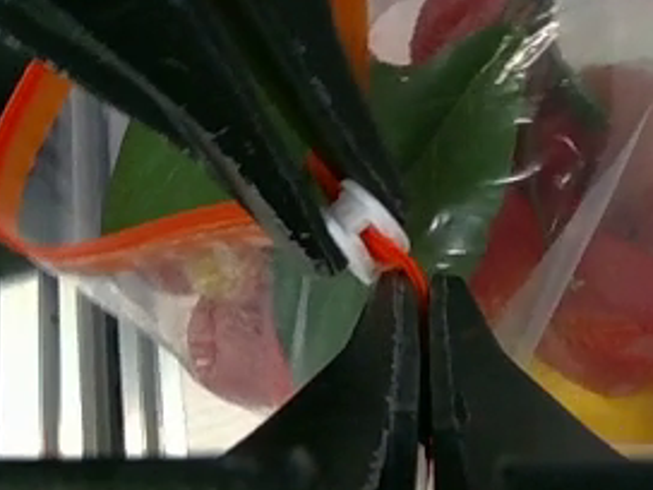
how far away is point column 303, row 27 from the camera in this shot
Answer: around 13 centimeters
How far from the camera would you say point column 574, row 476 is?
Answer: around 3 centimeters
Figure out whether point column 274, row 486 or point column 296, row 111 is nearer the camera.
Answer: point column 274, row 486
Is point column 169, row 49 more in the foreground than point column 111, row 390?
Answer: yes
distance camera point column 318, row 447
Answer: around 8 centimeters
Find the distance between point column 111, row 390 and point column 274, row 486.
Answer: around 39 centimeters
